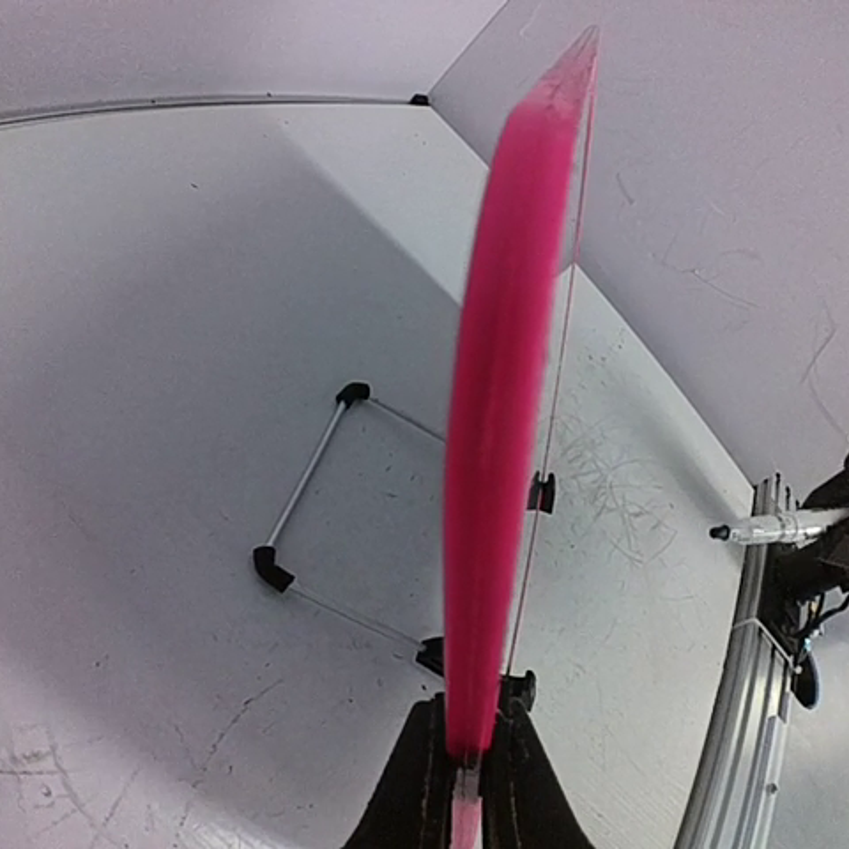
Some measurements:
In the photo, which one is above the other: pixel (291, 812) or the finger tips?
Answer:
The finger tips.
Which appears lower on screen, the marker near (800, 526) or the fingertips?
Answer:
The fingertips.
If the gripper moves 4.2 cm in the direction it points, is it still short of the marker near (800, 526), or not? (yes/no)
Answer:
Yes.
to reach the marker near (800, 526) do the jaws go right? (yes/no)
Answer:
Yes.
